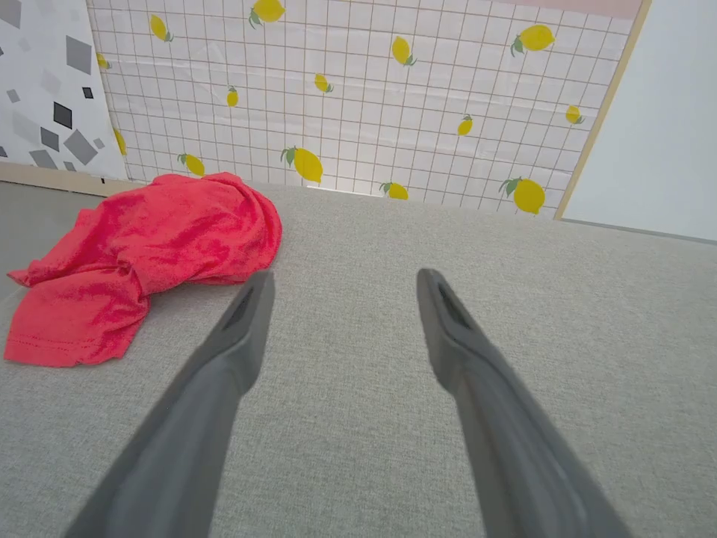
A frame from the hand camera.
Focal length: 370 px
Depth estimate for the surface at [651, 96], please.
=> 962 mm
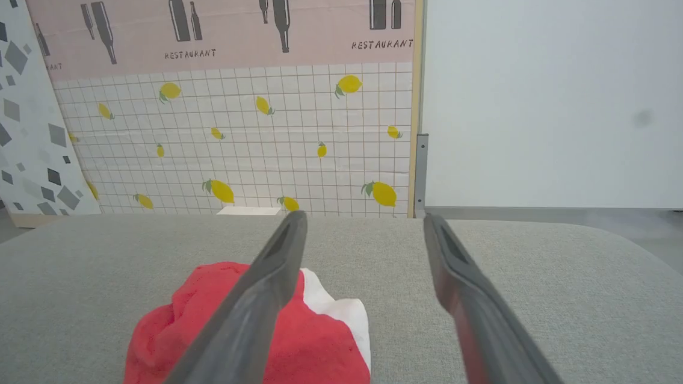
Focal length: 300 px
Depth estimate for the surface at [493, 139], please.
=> 1019 mm
